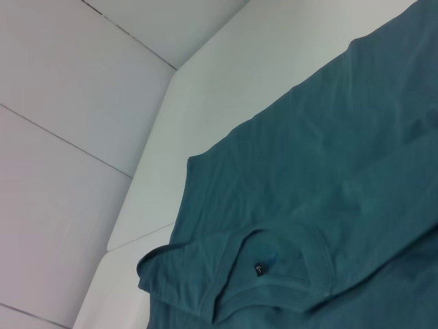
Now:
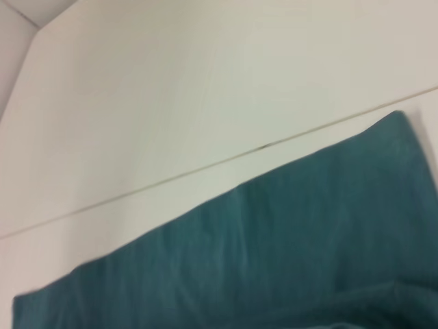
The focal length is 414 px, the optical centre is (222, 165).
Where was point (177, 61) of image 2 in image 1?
[293, 70]
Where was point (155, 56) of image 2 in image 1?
[274, 70]
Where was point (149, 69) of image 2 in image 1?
[269, 81]
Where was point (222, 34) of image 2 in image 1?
[335, 40]
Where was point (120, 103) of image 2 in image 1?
[243, 113]
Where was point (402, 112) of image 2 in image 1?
out of view
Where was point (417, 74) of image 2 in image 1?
out of view
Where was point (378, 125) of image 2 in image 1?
out of view
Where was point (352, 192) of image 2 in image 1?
out of view
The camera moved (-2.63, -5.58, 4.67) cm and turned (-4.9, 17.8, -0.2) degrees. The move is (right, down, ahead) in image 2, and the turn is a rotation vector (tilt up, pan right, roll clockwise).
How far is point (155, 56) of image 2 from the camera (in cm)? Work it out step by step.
Match in image 1: (274, 70)
Lens distortion: small
With the camera's turn undone = (274, 70) rotated by (4.9, -17.8, 0.2) degrees = (144, 30)
Shift in y = 30 - 56 = -26 px
Pixels from centre = 30 - 165 = -135 px
Depth = (focal length * move down - pixels from centre * move ahead) / shift = (414 * (-5.58) - (-135) * 4.67) / (-26) = (-2310.12 - (-630.45)) / (-26) = -1679.67 / (-26) = 64.6 cm
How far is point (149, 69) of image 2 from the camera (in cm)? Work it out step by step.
Match in image 1: (269, 81)
Lens distortion: small
With the camera's turn undone = (269, 81) rotated by (4.9, -17.8, 0.2) degrees = (139, 42)
Shift in y = 42 - 69 = -27 px
Pixels from centre = 42 - 165 = -123 px
Depth = (focal length * move down - pixels from centre * move ahead) / shift = (414 * (-5.58) - (-123) * 4.67) / (-27) = (-2310.12 - (-574.41)) / (-27) = -1735.71 / (-27) = 64.3 cm
